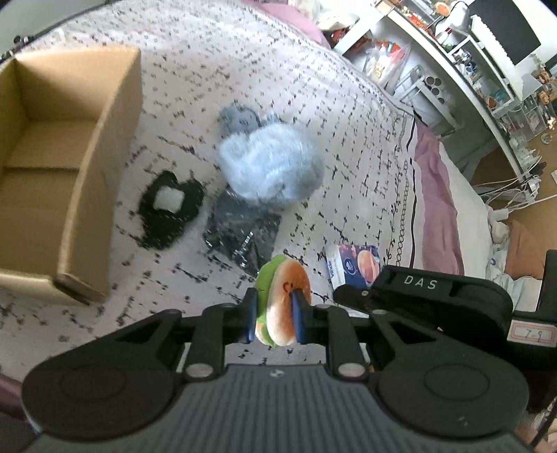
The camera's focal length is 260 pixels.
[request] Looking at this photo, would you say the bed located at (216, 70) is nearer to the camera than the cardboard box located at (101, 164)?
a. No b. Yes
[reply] a
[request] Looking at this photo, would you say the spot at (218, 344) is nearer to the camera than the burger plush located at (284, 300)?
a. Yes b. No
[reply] a
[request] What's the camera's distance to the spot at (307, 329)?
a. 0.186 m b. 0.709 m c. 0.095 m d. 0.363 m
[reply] c
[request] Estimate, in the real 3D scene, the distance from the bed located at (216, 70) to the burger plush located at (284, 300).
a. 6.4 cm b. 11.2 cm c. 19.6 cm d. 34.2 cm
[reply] d
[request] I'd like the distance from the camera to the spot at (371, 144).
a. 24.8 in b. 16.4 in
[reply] b
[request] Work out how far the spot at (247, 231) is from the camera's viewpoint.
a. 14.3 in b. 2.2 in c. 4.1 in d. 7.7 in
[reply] d
